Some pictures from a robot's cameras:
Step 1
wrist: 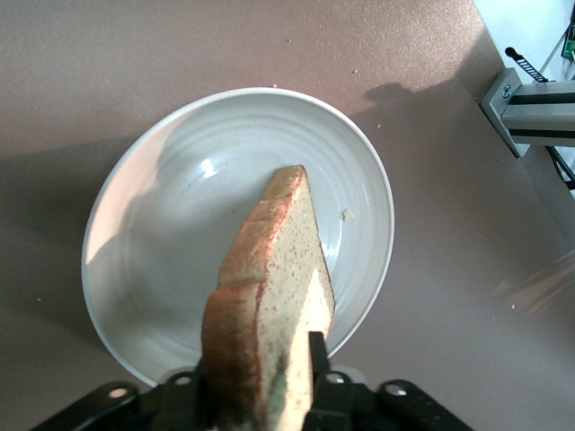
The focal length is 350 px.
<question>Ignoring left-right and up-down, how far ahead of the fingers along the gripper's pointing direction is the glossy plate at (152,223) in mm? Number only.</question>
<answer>35</answer>
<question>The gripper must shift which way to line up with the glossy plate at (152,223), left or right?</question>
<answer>left</answer>
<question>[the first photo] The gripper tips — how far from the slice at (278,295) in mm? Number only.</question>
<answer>49</answer>
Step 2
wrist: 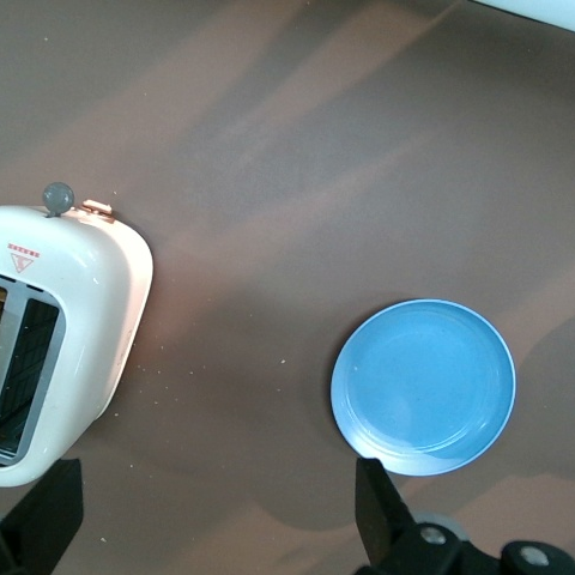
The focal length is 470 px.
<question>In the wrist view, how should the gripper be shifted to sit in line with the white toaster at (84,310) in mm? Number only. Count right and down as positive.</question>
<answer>(-114, -32)</answer>
